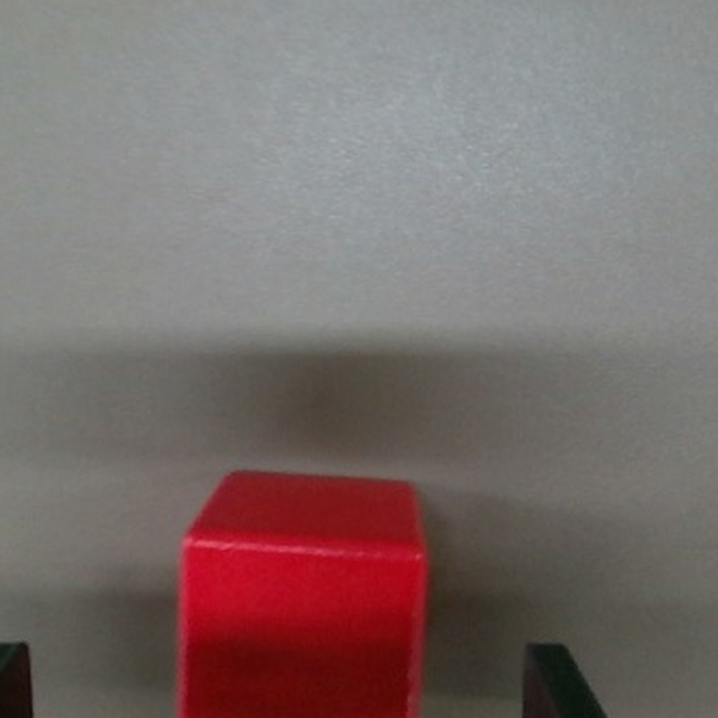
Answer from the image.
(1) Quick sanity check: is the red block at x=305, y=565 closer than 3.3cm to the end effector tips? True or false?
Solution: True
